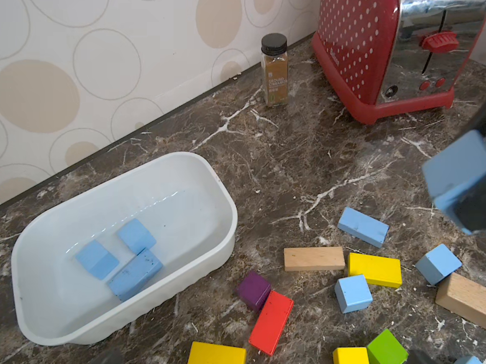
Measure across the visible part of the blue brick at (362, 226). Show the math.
Physical size ≈ 6.1 cm
Edges: (341, 216), (385, 237)
Size in the image = √((385 - 341)² + (237 - 216)²) = 49 px
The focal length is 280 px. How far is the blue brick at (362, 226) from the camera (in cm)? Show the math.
Distance = focal length · physical size / size in the image = 280 · 6.1 / 49 = 34.9 cm
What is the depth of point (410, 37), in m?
0.388
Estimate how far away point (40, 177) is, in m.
0.484
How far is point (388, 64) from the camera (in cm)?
40.8
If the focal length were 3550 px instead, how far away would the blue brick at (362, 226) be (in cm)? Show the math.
Distance = focal length · physical size / size in the image = 3550 · 6.1 / 49 = 441.9 cm
